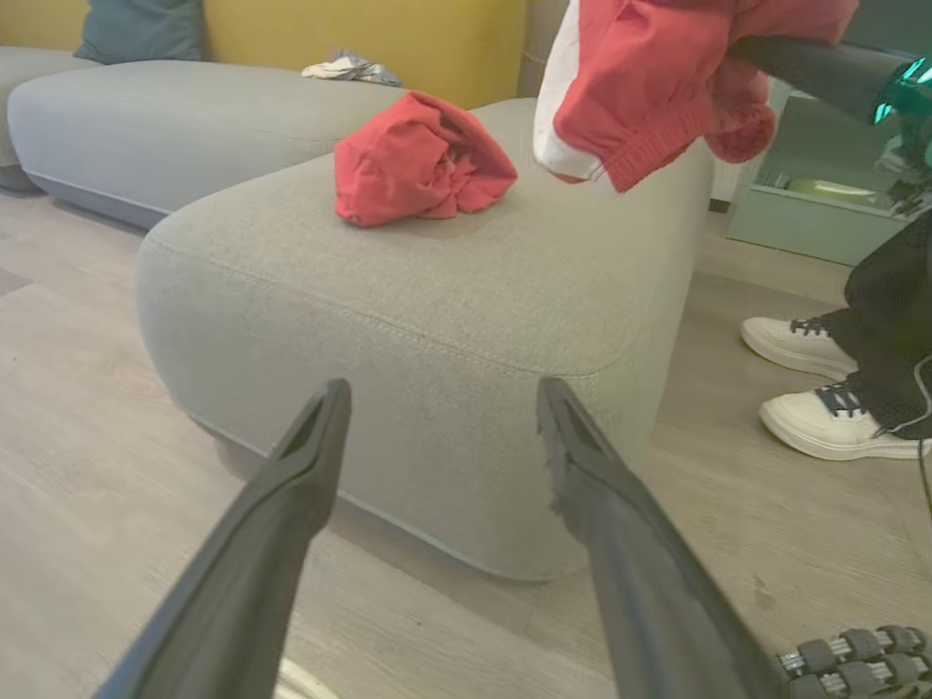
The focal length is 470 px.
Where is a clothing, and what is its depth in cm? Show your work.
Location: (422, 163)
Edges: (335, 164), (500, 147)
Size in pixels = √((500 − 335)² + (164 − 147)²) = 166 px
True size ≈ 16.2 cm
Distance = focal length × true size / size in pixels = 470 × 16.2 / 166 = 45.9 cm
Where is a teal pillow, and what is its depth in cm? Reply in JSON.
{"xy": [137, 30], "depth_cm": 140.8}
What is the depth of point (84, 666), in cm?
45.3
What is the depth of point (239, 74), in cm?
120.6
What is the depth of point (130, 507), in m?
0.599
